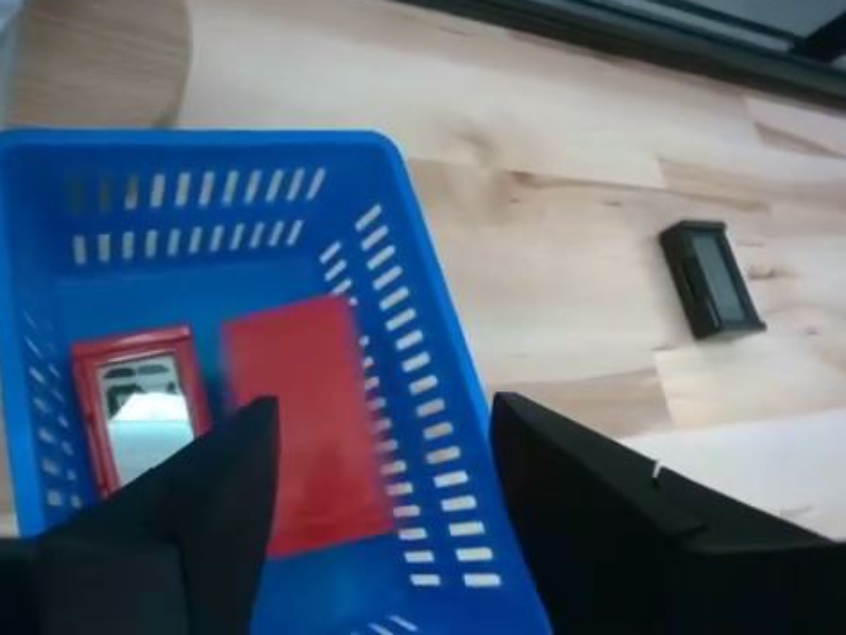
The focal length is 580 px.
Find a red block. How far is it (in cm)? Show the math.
Location: (290, 346)
Endpoints: (282, 307), (334, 545)
Size in the image = sqrt((334 - 282)^2 + (545 - 307)^2) = 244 px
Real size: about 6.8 cm
Depth = focal length * real size / size in the image = 580 * 6.8 / 244 = 16.2 cm
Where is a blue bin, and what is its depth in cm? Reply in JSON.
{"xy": [160, 229], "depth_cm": 18.0}
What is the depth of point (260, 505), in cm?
8.7
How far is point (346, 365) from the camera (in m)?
0.17
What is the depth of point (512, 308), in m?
0.26
